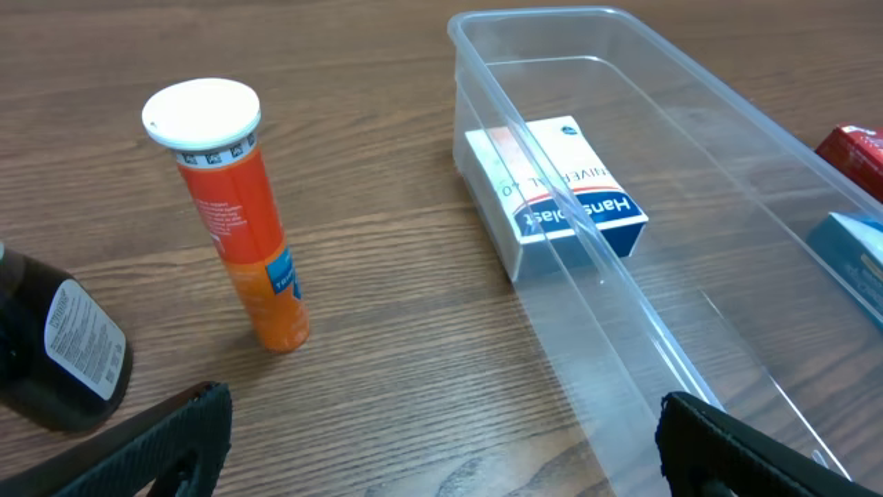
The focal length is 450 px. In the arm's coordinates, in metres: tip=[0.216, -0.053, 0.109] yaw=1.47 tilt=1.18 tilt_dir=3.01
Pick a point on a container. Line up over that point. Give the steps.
Container: at (200, 116)
Going straight down, the gripper lands: below the picture
Gap right in the picture ≈ -0.073 m
Gap up in the picture ≈ 0.080 m
Picture right, in the arm's axes = (cos(yaw), sin(yaw)) = (cos(1.47), sin(1.47)) = (0.101, 0.995)
Picture up, in the arm's axes = (-sin(yaw), cos(yaw)) = (-0.995, 0.101)
Move = gap right × picture right + gap up × picture up = -0.073 × (0.101, 0.995) + 0.080 × (-0.995, 0.101) = (-0.087, -0.065) m
Target = tip + move = (0.216, -0.053) + (-0.087, -0.065) = (0.129, -0.118) m
Distance to move = √((-0.087)² + (-0.065)²) = 0.109 m
Lined up already (within 0.02 m)? 0.109 ≥ 0.02, so no
